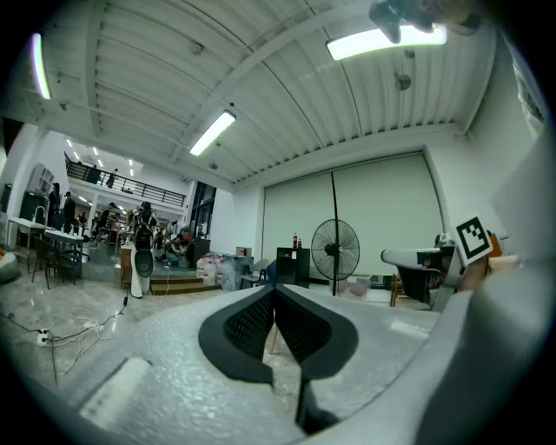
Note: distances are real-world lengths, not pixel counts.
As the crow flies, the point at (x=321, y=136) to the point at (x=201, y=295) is 361.5 centimeters.
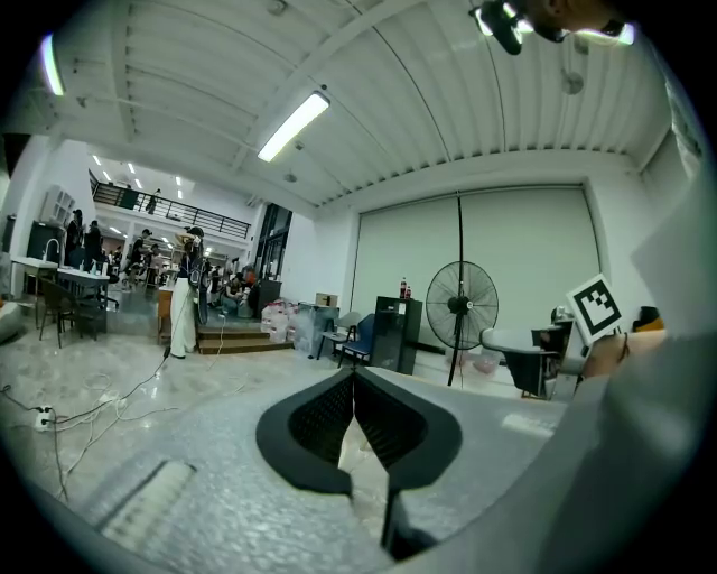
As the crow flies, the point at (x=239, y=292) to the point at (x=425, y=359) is 359.2 centimeters.
